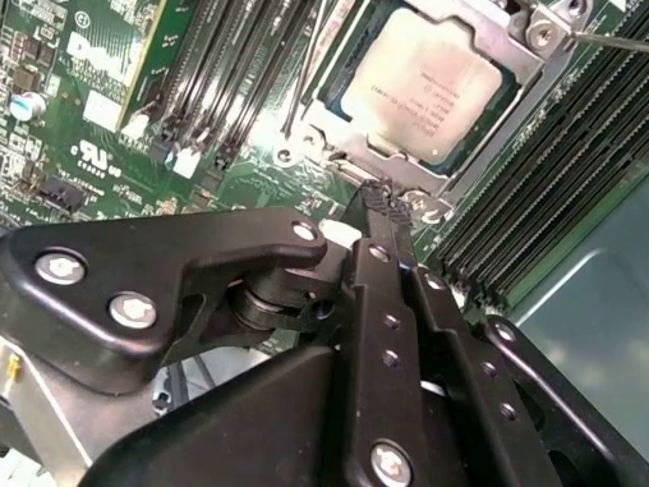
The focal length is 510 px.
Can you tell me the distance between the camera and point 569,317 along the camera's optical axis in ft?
0.623

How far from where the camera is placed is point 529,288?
8.35 inches

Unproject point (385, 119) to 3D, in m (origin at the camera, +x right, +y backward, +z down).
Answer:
(0.021, -0.175, -0.043)

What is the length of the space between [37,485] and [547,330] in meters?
0.198

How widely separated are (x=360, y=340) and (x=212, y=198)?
0.137m

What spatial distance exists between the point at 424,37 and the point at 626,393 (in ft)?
0.416

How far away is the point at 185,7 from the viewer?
0.156 m

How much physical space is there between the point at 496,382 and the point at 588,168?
12.5 cm

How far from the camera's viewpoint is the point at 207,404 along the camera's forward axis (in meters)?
0.067

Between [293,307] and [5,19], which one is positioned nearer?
[293,307]

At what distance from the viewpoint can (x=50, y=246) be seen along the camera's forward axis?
7.4 cm

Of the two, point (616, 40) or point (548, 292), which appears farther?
point (548, 292)

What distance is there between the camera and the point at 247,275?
107mm

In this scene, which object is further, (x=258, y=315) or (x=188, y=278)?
(x=258, y=315)

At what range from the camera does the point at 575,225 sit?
7.70 inches

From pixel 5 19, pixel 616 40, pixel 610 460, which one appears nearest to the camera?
pixel 610 460

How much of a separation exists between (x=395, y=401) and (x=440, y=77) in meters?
0.125

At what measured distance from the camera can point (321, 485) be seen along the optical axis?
0.063 metres

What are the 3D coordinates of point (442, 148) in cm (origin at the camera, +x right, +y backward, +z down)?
(4.2, -17.9, -3.3)

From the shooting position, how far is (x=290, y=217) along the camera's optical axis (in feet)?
0.383

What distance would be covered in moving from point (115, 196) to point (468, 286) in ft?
0.486

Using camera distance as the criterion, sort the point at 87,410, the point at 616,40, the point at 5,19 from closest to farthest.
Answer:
1. the point at 87,410
2. the point at 616,40
3. the point at 5,19

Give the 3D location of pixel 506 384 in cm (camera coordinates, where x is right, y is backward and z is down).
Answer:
(3.3, -9.2, 2.6)
